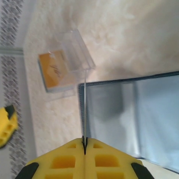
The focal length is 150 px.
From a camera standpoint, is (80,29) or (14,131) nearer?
(14,131)

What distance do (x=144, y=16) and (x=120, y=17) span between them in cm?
4.0

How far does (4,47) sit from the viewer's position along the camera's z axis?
0.768m

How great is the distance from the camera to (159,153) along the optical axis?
0.161 m

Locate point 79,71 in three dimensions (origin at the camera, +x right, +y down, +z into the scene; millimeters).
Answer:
(-22, -37, 308)

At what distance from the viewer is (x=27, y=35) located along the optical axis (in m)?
0.671

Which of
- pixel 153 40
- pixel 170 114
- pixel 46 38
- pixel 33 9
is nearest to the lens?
pixel 170 114

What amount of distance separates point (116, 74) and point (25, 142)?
65.4 cm

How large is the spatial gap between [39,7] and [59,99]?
1.120ft

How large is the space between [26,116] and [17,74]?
0.239 meters

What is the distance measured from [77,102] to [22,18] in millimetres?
518

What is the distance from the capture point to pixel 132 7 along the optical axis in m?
0.191

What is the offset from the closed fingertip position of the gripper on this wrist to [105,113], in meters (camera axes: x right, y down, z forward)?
(0.023, -0.005, 0.096)

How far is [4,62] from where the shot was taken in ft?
2.524

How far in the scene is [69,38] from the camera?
334 millimetres

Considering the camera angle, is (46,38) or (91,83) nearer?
(91,83)

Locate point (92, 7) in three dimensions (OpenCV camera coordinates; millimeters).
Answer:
(5, -146, 260)

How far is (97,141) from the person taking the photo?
0.085 m

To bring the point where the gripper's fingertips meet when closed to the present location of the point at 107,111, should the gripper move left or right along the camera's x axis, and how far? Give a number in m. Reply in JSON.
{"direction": "right", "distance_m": 0.026}

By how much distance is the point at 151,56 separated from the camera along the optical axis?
0.173 metres

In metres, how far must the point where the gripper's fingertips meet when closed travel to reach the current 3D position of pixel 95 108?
0.098

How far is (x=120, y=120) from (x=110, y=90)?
4.0cm

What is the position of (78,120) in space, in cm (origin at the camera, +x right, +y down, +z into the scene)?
(-2.5, 7.0, 32.4)

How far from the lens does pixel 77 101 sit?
12.63 inches

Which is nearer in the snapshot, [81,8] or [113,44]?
[113,44]

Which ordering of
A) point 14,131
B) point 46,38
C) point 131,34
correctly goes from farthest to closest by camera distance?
point 46,38
point 14,131
point 131,34

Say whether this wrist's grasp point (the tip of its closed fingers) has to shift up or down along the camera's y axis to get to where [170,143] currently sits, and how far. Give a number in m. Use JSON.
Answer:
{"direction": "down", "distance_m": 0.018}
